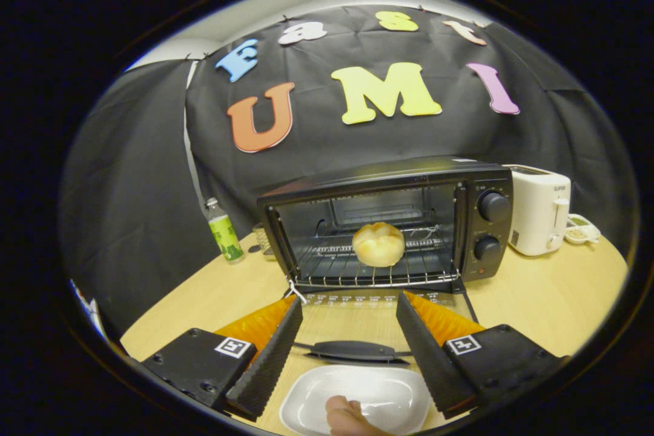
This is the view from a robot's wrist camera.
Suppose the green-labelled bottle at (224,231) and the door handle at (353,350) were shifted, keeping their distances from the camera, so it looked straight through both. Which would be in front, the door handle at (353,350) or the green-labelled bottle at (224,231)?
the door handle
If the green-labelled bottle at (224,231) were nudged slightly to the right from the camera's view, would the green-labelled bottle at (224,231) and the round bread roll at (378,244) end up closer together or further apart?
closer together
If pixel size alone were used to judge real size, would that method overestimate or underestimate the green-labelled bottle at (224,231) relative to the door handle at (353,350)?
underestimate
